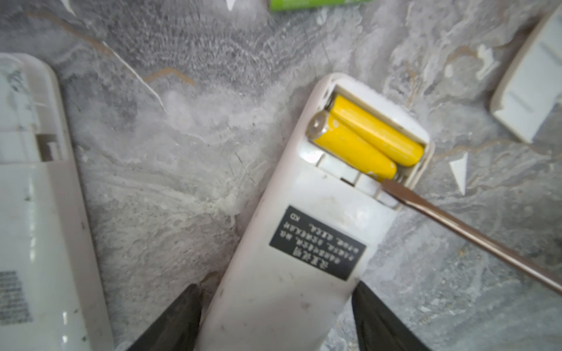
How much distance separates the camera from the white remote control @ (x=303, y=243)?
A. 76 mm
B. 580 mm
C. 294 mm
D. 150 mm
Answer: A
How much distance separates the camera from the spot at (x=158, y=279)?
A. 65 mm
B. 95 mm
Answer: B
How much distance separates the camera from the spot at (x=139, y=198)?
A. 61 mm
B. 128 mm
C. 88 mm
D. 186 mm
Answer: C
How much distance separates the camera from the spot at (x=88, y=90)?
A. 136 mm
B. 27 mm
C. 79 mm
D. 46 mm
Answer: C
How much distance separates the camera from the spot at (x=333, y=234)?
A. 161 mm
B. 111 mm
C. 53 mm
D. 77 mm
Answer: D
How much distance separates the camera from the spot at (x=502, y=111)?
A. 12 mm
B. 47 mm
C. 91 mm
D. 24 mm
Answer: C
